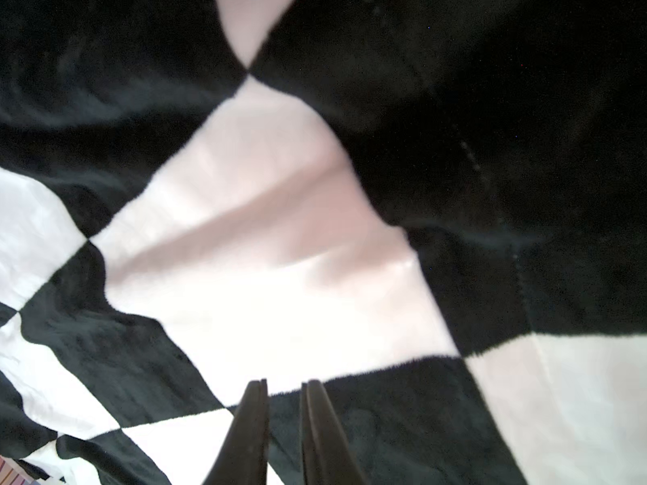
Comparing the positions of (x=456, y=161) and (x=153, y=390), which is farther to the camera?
(x=153, y=390)

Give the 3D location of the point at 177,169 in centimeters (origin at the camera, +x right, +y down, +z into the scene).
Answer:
(-6.4, -3.0, 11.3)

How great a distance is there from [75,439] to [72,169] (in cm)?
34.3

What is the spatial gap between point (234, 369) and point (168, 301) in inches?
2.14

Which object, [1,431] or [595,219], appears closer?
[595,219]

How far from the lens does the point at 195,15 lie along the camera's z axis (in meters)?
0.087

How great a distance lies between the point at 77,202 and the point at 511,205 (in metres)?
0.201

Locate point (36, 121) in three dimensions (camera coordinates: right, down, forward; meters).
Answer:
(-0.141, -0.056, 0.119)

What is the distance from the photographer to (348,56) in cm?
8.4

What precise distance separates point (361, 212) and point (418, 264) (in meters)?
0.028

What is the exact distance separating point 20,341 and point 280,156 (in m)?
0.326

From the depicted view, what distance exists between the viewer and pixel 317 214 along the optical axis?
109 mm

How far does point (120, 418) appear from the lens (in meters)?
0.236

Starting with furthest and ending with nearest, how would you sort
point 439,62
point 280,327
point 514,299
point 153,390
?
point 153,390 → point 280,327 → point 514,299 → point 439,62

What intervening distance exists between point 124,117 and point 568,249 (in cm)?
16.8

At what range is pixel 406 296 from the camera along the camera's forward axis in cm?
11.4

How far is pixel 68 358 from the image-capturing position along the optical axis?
8.49 inches

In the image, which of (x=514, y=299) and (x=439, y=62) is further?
(x=514, y=299)

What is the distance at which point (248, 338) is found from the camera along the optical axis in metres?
0.145

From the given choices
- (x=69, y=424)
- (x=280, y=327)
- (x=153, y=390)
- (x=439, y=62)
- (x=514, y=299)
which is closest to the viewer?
(x=439, y=62)

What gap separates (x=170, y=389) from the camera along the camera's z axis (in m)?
0.189

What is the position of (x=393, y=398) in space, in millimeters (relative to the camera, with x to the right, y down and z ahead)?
(33, 71, 137)

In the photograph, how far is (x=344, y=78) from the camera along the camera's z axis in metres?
0.087
